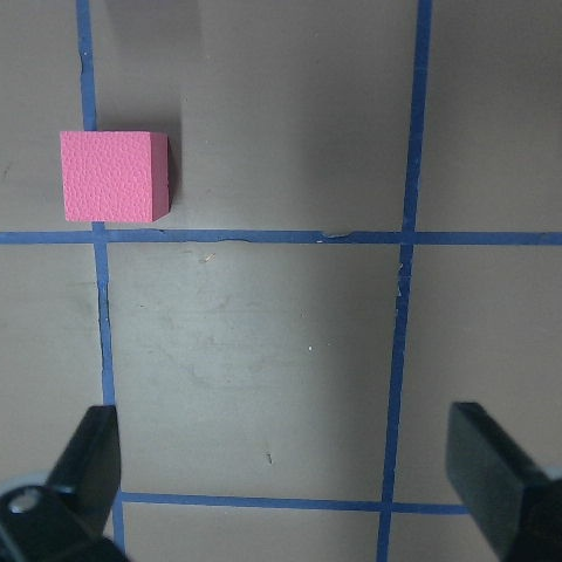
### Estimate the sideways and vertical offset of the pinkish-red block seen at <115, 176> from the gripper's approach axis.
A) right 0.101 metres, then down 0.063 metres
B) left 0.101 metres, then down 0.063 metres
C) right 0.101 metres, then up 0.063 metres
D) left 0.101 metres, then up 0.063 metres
D)

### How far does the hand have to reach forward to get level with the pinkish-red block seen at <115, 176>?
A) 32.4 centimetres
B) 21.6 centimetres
B)

